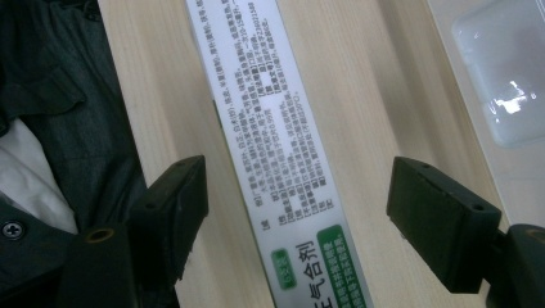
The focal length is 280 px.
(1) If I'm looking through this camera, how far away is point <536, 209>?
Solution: About 191 mm.
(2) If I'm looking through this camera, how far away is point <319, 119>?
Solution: About 181 mm.
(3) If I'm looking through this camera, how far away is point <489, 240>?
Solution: About 68 mm.
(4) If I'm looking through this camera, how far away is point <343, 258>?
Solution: About 81 mm.
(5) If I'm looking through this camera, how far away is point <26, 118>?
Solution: About 232 mm.
